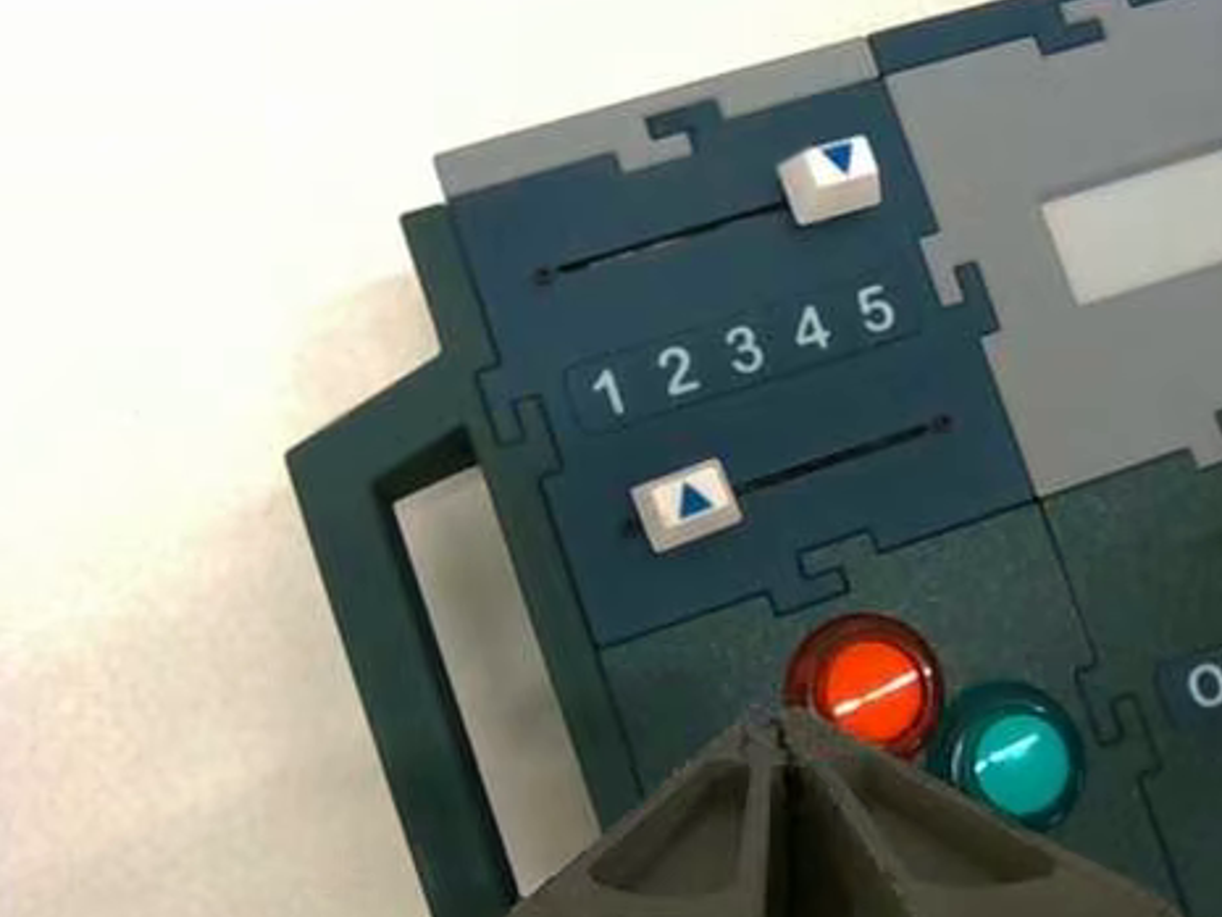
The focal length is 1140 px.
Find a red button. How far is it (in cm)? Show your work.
Pixel: (865, 668)
Endpoints: (801, 642), (940, 711)
Apparent size = √((940 - 801)² + (711 - 642)²) = 155 px
Real size ≈ 3.1 cm
Distance from the camera = focal length × real size / apparent size = 1140 × 3.1 / 155 = 22.8 cm
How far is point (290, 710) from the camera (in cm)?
30.6
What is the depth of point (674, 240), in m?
0.240
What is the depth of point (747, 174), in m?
0.242
